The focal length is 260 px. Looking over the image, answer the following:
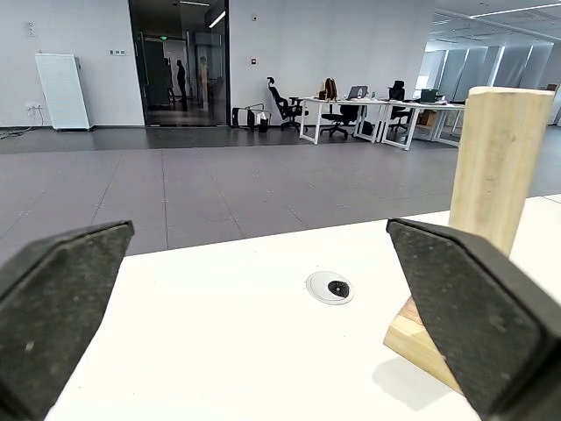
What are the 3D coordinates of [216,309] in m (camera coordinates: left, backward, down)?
(0.072, -0.309, 0.103)

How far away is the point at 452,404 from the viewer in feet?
0.71

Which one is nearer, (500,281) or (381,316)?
(500,281)

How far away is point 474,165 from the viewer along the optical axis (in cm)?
17.5

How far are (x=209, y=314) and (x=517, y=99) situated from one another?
0.32 meters

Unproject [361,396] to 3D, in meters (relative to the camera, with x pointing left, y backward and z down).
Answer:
(-0.071, -0.224, 0.148)

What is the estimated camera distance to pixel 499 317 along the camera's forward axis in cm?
5.2

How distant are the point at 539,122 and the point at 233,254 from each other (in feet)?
1.18

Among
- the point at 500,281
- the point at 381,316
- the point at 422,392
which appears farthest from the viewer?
the point at 381,316

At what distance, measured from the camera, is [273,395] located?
0.22 metres

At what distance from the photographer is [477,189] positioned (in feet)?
0.59

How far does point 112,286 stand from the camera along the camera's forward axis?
0.281 ft

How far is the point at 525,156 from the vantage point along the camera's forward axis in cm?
15.9

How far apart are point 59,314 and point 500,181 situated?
0.23 metres

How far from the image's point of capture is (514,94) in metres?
0.15

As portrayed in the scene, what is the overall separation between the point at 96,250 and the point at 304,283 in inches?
12.03

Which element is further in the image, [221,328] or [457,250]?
[221,328]

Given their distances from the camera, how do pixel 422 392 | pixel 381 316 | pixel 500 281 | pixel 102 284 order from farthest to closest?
1. pixel 381 316
2. pixel 422 392
3. pixel 102 284
4. pixel 500 281

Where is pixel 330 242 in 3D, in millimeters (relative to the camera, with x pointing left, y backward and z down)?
(-92, -462, 38)

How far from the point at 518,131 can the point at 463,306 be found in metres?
0.15

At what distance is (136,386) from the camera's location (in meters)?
0.22

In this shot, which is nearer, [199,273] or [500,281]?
[500,281]

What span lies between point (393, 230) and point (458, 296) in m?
0.03
